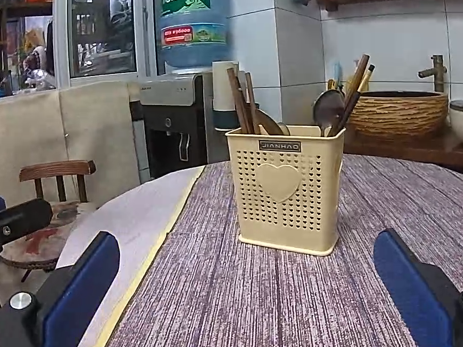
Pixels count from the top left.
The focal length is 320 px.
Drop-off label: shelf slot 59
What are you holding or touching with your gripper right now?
Nothing; the gripper is open and empty.
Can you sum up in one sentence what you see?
A cream perforated holder filled with utensils stands on a table with a streaky cloth, with a water dispenser and a woven basin behind it.
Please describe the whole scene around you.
A table covered with a streaky purplish-grey cloth has a cream plastic holder on it, with a heart on the front and utensils sticking out. Behind it are a dark water dispenser with a large blue bottle on top, a woven basin by a tap, and white wall tiles. A wooden chair and a window are on the left.
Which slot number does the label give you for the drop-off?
Slot 59
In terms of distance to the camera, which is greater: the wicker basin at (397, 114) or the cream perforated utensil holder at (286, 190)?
The wicker basin
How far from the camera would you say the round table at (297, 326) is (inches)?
10.2 inches
